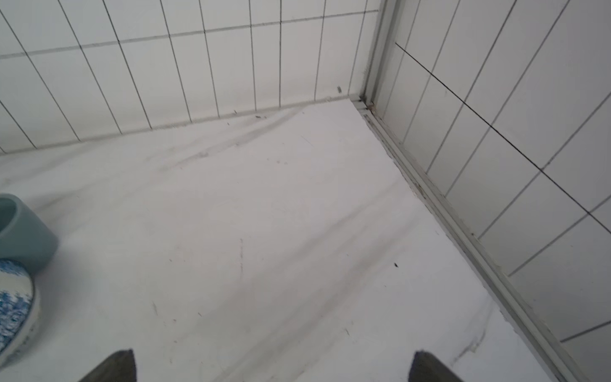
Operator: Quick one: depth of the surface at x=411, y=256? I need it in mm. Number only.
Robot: 378
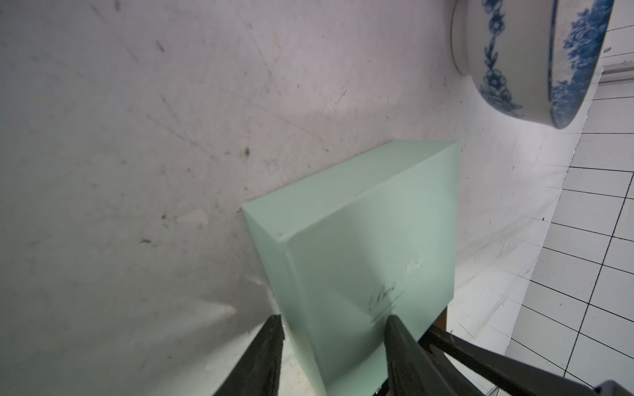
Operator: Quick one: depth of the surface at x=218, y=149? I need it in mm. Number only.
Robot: 74
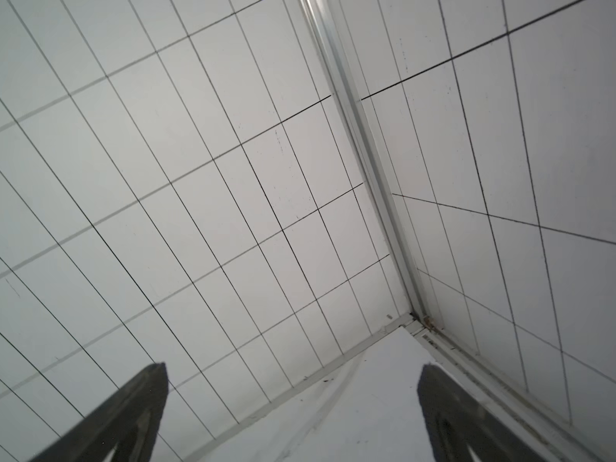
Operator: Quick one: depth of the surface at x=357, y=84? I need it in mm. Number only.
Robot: 423
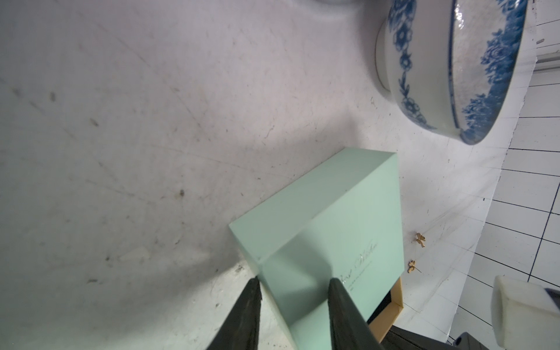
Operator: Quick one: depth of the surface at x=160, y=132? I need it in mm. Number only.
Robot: 73
